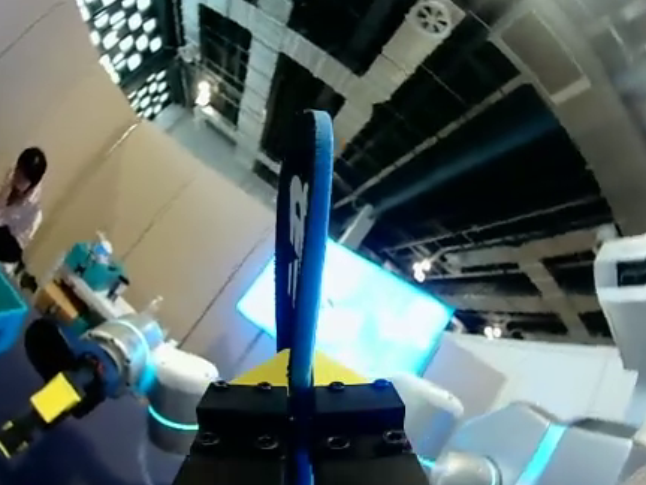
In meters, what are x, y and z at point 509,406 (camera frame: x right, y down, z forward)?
(0.346, 0.304, 0.452)

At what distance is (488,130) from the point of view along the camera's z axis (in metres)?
4.55

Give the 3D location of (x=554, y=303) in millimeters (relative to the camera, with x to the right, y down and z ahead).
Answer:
(5694, 1543, 6166)

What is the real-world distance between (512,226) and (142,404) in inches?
265.53

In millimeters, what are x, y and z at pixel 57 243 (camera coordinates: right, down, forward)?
(-2188, 34, 1940)

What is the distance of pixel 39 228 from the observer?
1.91 m

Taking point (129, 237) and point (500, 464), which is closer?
point (500, 464)

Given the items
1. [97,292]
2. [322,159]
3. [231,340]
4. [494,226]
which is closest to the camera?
[322,159]

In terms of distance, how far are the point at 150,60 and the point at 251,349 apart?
717.6 cm

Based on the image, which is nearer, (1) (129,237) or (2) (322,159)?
(2) (322,159)

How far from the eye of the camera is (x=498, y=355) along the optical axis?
2377 millimetres

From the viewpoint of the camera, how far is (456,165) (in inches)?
215.55

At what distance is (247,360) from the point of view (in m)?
2.01

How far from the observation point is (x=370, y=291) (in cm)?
164.8

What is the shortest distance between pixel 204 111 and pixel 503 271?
8852mm

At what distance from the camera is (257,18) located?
4.77 meters

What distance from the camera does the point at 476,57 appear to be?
3701 millimetres

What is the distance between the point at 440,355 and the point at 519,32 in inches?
163.81

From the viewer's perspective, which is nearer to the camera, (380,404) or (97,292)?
(380,404)

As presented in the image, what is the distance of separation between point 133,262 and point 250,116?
616.8 centimetres

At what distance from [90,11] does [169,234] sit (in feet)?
17.06

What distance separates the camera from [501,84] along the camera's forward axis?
3791 millimetres

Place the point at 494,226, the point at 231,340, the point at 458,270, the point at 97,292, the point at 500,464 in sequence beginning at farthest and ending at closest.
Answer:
the point at 458,270
the point at 494,226
the point at 231,340
the point at 97,292
the point at 500,464
